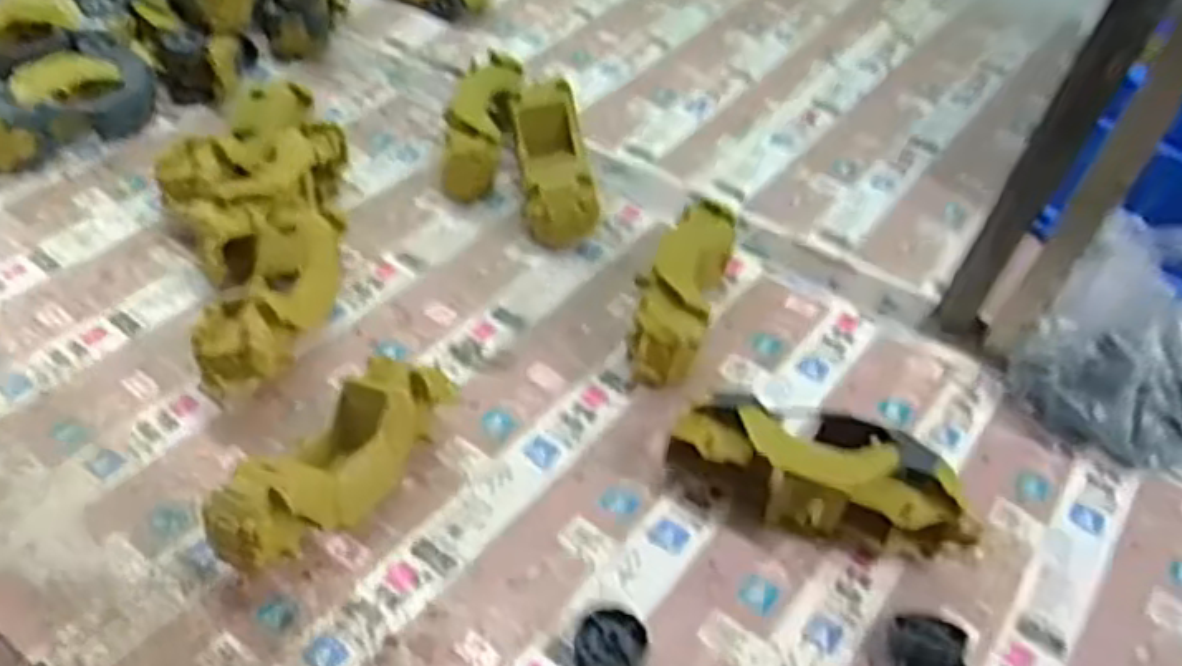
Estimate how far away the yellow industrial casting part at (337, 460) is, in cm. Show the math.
Edge pixels: (219, 558), (447, 375)
Real size ≈ 16.9 cm
Size in pixels = √((447 - 219)² + (558 - 375)²) = 292 px
Focal length ≈ 990 px
Distance from the camera = focal length · real size / size in pixels = 990 · 16.9 / 292 = 57.3 cm
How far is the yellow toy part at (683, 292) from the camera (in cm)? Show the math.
Edge pixels: (712, 200), (643, 385)
Real size ≈ 13.9 cm
Size in pixels = √((712 - 643)² + (385 - 200)²) = 197 px
Distance from the camera = focal length · real size / size in pixels = 990 · 13.9 / 197 = 69.9 cm
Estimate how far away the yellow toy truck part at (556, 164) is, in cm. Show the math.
Edge pixels: (544, 77), (568, 249)
Real size ≈ 14.0 cm
Size in pixels = √((568 - 544)² + (249 - 77)²) = 174 px
Distance from the camera = focal length · real size / size in pixels = 990 · 14.0 / 174 = 79.7 cm
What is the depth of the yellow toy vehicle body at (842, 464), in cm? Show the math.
Edge pixels: (668, 454), (980, 524)
Real size ≈ 18.7 cm
Size in pixels = √((980 - 668)² + (524 - 454)²) = 320 px
Distance from the camera = focal length · real size / size in pixels = 990 · 18.7 / 320 = 57.9 cm
